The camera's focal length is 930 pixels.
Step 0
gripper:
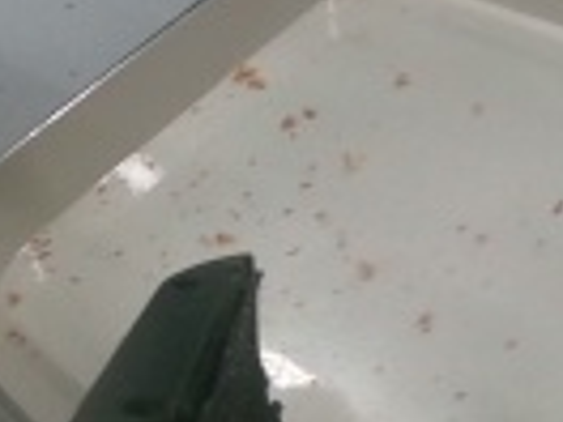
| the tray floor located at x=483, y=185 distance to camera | 18.3cm |
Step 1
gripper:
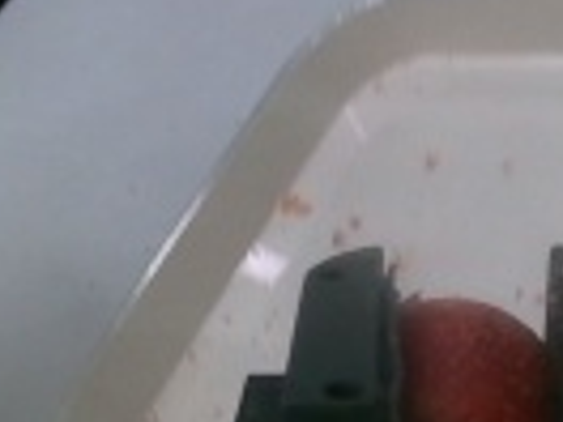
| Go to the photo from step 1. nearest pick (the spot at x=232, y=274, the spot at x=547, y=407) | the spot at x=547, y=407 |
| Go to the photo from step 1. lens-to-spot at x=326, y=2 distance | 29.5cm |
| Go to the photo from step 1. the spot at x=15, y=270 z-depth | 32.0cm |
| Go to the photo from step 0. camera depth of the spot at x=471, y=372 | 15.5cm |
